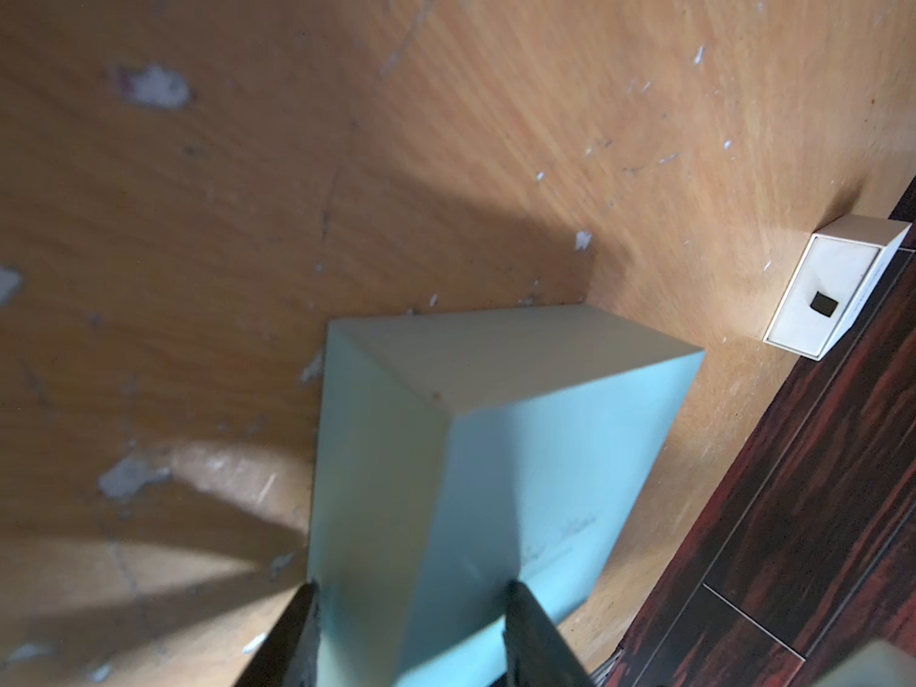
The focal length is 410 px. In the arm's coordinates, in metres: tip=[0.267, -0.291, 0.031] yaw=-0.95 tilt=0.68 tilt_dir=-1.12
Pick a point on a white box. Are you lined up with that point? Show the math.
White box: at (850, 250)
Where the gripper would land, going straight down: (399, 598)
Gap right in the picture ≈ 0.372 m
Gap up in the picture ≈ 0.006 m
Picture right, in the arm's axes = (cos(yaw), sin(yaw)) = (cos(-0.95), sin(-0.95)) = (0.582, -0.813)
Picture up, in the arm's axes = (-sin(yaw), cos(yaw)) = (0.813, 0.582)
Move = gap right * picture right + gap up * picture up = 0.372 * (0.582, -0.813) + 0.006 * (0.813, 0.582) = (0.221, -0.299) m
Target = tip + move = (0.267, -0.291) + (0.221, -0.299) = (0.488, -0.590) m
Length of the move = sqrt(0.221^2 + (-0.299)^2) = 0.372 m
Lined up (within 0.02 m)? 0.372 >= 0.02, so no
